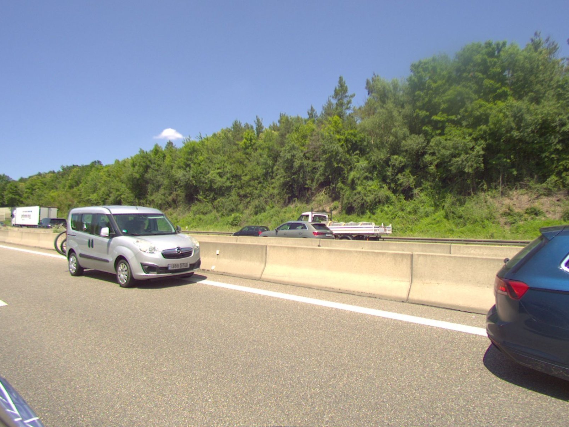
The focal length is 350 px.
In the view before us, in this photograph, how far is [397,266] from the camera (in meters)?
6.31

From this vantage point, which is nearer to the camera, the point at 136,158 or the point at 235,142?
the point at 235,142

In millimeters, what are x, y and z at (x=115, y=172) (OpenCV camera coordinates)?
(-38014, -8942, 79530)

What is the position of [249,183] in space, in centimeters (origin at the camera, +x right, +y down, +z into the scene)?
(-495, -416, 5071)

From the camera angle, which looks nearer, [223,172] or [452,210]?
[452,210]

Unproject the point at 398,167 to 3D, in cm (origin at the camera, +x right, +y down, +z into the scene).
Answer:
(1133, -452, 3547)

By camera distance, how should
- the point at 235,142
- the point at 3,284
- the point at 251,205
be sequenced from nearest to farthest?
the point at 3,284
the point at 251,205
the point at 235,142

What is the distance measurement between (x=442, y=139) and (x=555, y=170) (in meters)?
9.22

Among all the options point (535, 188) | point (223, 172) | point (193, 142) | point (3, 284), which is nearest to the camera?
point (3, 284)

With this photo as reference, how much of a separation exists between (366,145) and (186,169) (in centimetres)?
3325

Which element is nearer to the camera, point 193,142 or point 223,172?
point 223,172

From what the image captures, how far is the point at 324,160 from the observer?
42.5 m

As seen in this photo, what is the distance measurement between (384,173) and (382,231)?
20445 mm

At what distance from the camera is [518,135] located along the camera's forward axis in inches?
1164

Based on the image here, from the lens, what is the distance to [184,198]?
2397 inches

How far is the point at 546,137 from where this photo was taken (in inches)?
1164

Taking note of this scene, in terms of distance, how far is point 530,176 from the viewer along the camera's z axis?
3142 cm

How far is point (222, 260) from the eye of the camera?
30.8 feet

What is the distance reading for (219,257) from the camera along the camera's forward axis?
949cm

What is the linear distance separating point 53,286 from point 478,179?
115ft

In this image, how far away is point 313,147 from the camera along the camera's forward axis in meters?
43.5

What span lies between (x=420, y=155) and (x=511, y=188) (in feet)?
31.6

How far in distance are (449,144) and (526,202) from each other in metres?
7.65
